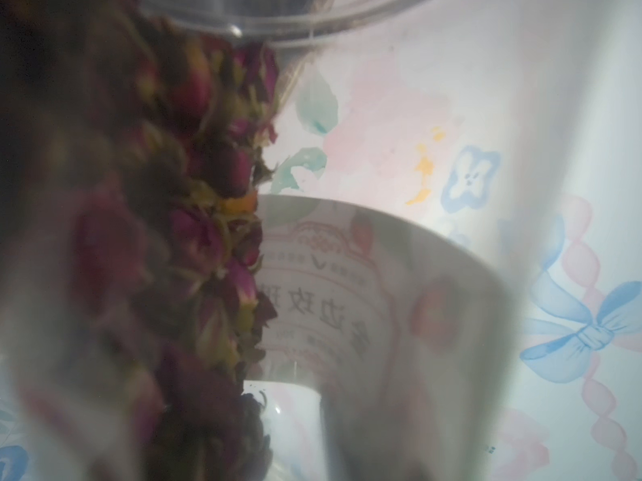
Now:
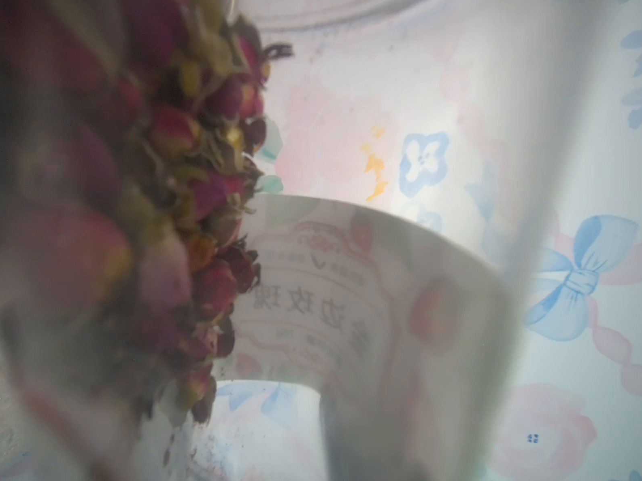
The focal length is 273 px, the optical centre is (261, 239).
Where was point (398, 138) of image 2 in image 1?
[459, 148]
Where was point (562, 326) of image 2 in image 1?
[557, 369]
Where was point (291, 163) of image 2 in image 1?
[338, 145]
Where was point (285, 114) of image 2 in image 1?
[346, 91]
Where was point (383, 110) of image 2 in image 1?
[453, 113]
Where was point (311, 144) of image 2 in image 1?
[365, 130]
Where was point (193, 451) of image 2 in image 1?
moved
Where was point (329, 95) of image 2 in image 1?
[400, 81]
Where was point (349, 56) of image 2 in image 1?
[436, 41]
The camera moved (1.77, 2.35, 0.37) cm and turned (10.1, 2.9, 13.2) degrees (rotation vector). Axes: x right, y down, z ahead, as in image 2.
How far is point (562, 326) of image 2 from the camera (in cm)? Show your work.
Same point in image 1: (557, 369)
Lens distortion: small, but non-square pixels can throw off triangulation
Estimated depth ≈ 30.8 cm
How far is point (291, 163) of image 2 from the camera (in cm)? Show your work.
Same point in image 1: (338, 145)
Lens distortion: small
With the camera's turn undone = (338, 145) rotated by (-10.1, -2.9, -13.2) degrees = (303, 184)
Disparity in y = 184 − 163 = 21 px
Pixels from centre = 184 − 239 = -55 px
Depth = (focal length × move down − pixels from centre × move ahead) / disparity = (273 × 2.35 − (-55) × 0.37) / 21 = (641.55 − (-20.35)) / 21 = 661.9 / 21 = 31.5 cm
